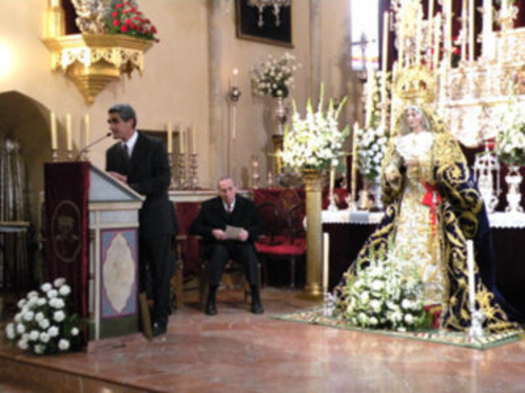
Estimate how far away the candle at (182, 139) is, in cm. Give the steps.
Opposite edges: (181, 124), (182, 154)
True size ≈ 32.5 cm
Apparent size = sqrt((182 - 181)^2 + (154 - 124)^2) = 30 px
Focal length ≈ 850 px
Depth = focal length * true size / apparent size = 850 * 32.5 / 30 = 920.8 cm
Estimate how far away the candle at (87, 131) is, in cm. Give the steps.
Opposite edges: (86, 114), (87, 145)
True size ≈ 30.1 cm
Apparent size = sqrt((87 - 86)^2 + (145 - 114)^2) = 31 px
Depth = focal length * true size / apparent size = 850 * 30.1 / 31 = 825.3 cm
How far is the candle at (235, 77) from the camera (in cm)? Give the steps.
Opposite edges: (235, 67), (234, 87)
True size ≈ 22.3 cm
Apparent size = sqrt((235 - 234)^2 + (87 - 67)^2) = 20 px
Depth = focal length * true size / apparent size = 850 * 22.3 / 20 = 947.8 cm
